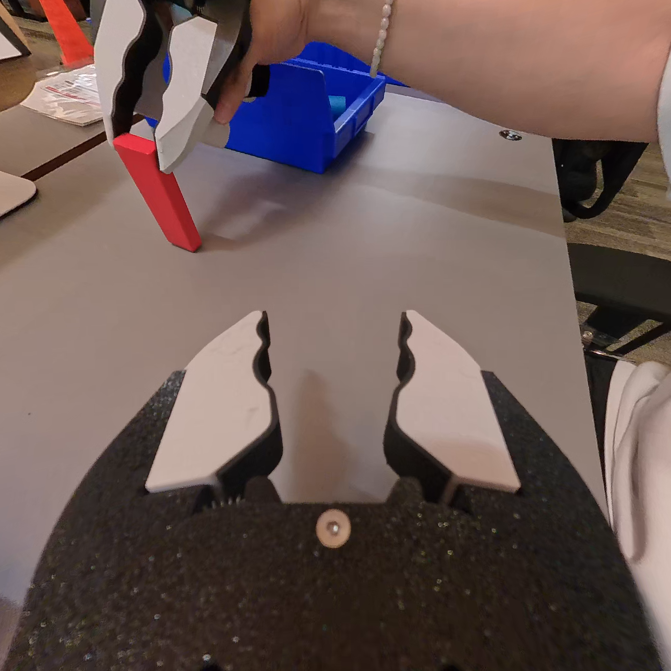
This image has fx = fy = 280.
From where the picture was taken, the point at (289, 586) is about 4.3 cm away.
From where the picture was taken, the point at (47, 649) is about 4.0 cm away.
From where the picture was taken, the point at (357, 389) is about 20.6 cm away.
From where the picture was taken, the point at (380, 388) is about 20.7 cm away.
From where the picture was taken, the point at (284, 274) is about 26.2 cm away.
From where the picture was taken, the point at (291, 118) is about 31.0 cm away.
